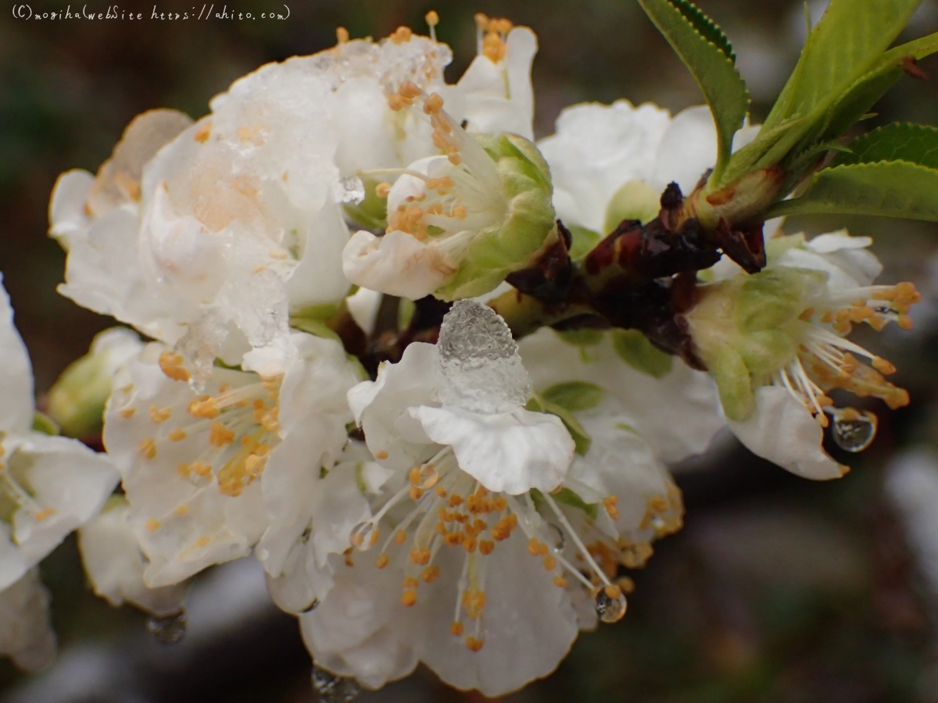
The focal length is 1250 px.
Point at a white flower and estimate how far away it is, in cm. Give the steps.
Pixel: (248, 214)
Endpoints: (215, 355), (282, 65)
Size in the image = √((282 - 215)² + (355 - 65)²) = 298 px
Real size ≈ 1.9 cm
Depth = focal length × real size / size in the image = 1250 × 1.9 / 298 = 8.0 cm
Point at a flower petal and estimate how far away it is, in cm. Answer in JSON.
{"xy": [502, 445], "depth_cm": 7.0}
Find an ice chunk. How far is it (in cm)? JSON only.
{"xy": [480, 361], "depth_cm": 7.4}
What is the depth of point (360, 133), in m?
0.083
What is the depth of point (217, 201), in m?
0.080
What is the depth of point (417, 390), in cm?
7.5
